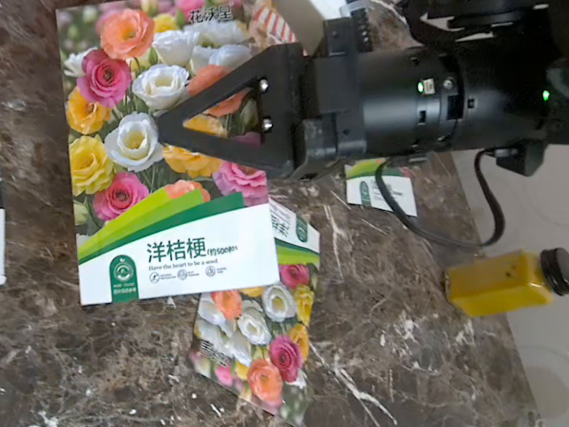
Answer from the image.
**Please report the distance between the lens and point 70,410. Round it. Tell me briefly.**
28 centimetres or so.

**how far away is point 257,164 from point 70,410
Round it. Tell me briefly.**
About 18 centimetres apart.

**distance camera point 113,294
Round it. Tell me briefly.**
The depth is 27 centimetres.

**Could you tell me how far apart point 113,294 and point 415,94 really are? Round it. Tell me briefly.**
That's roughly 19 centimetres.

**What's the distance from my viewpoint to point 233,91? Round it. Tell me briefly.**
About 28 centimetres from the camera.

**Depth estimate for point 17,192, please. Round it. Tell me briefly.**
About 29 centimetres from the camera.

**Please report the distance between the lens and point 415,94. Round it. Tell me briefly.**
Maybe 28 centimetres.

